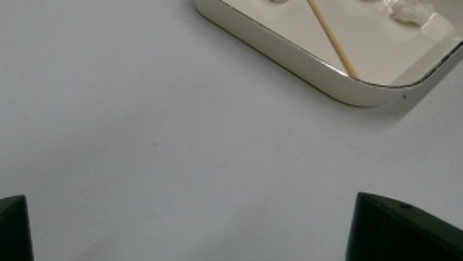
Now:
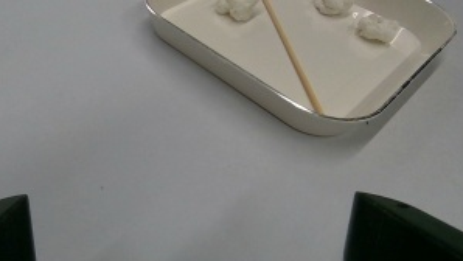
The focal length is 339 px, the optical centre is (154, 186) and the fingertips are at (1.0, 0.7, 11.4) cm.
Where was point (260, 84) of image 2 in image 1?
[299, 50]
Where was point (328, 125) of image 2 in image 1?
[367, 91]
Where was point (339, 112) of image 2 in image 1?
[379, 82]
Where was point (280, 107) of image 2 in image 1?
[320, 76]
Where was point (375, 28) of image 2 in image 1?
[410, 10]
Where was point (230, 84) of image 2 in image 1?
[270, 56]
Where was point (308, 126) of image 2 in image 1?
[348, 96]
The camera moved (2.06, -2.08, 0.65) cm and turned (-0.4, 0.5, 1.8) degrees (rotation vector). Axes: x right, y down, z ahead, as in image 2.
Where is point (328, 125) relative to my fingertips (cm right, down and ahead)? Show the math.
In image 1: (367, 91)
Lens distortion: small
With the camera's turn undone = (367, 91) rotated by (0.4, -0.5, -1.8) degrees = (360, 82)
Shift in y = 82 - 125 = -43 px
Pixels from centre = 82 - 186 = -104 px
Depth = (focal length * move down - pixels from centre * move ahead) / shift = (339 * (-2.08) - (-104) * 0.65) / (-43) = (-705.12 - (-67.6)) / (-43) = -637.52 / (-43) = 14.8 cm
Right of the camera = (x - centre x) * depth / focal length = (328 - 154) * 14.8 / 339 = 7.6 cm
Down from the camera = (y - centre y) * depth / focal length = (125 - 186) * 14.8 / 339 = -2.7 cm
From the fingertips = (right, down, depth) - fingertips = (7.6, -2.7, 14.8) - (1.0, 0.7, 11.4) = (6.6, -3.4, 3.4) cm
Is that point where the fingertips would close? no
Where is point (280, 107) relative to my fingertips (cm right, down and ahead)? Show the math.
In image 1: (320, 76)
Lens distortion: small
With the camera's turn undone = (320, 76) rotated by (0.4, -0.5, -1.8) degrees = (313, 69)
Shift in y = 69 - 107 = -38 px
Pixels from centre = 69 - 186 = -117 px
Depth = (focal length * move down - pixels from centre * move ahead) / shift = (339 * (-2.08) - (-117) * 0.65) / (-38) = (-705.12 - (-76.05)) / (-38) = -629.07 / (-38) = 16.6 cm
Right of the camera = (x - centre x) * depth / focal length = (280 - 154) * 16.6 / 339 = 6.2 cm
Down from the camera = (y - centre y) * depth / focal length = (107 - 186) * 16.6 / 339 = -3.9 cm
From the fingertips = (right, down, depth) - fingertips = (6.2, -3.9, 16.6) - (1.0, 0.7, 11.4) = (5.2, -4.6, 5.2) cm
Is that point where the fingertips would close? no
